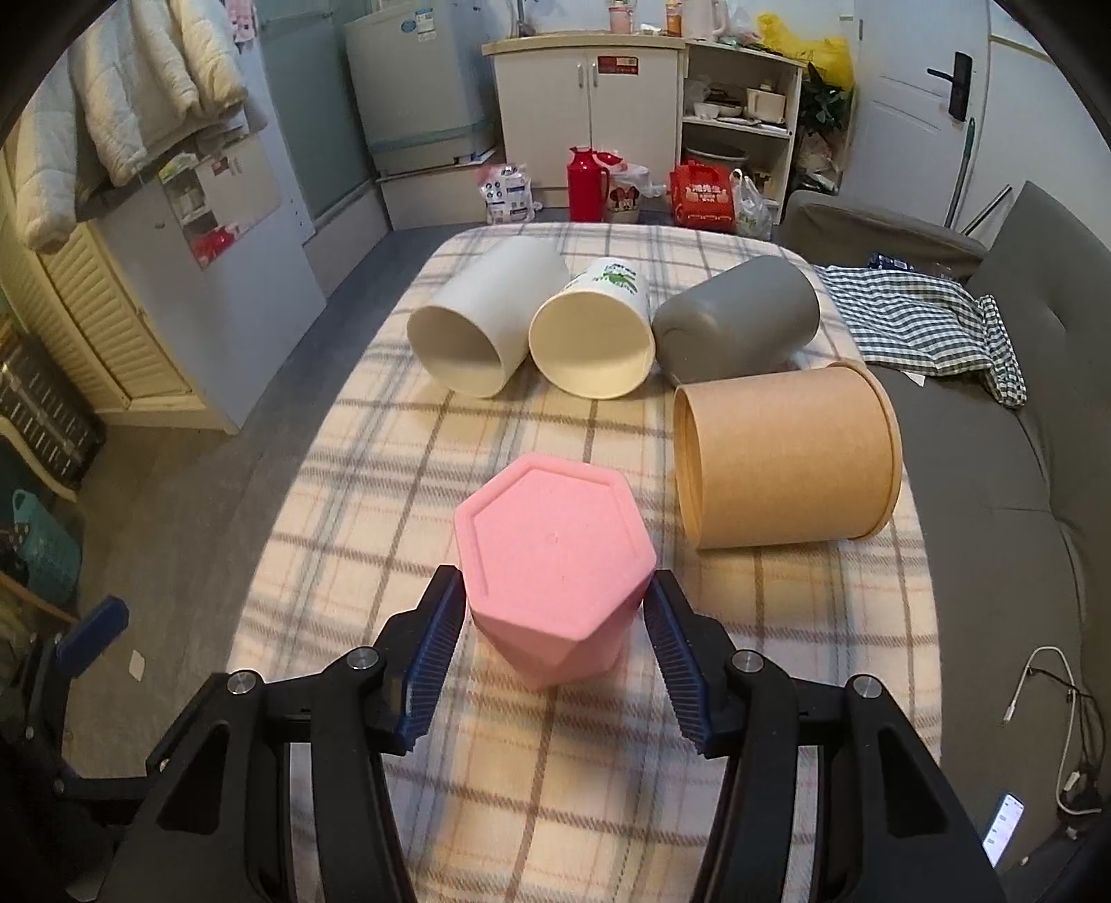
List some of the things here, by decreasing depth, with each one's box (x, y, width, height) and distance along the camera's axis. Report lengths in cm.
1. red bag: [669, 162, 66, 71], 129.8 cm
2. red thermos: [567, 147, 41, 75], 120.8 cm
3. white paper cup: [407, 235, 162, 162], 26.6 cm
4. white paper cup: [528, 257, 127, 142], 23.5 cm
5. gray cup: [653, 256, 167, 129], 20.7 cm
6. brown paper cup: [674, 361, 228, 188], 14.2 cm
7. checkered cloth: [229, 224, 712, 679], 14.0 cm

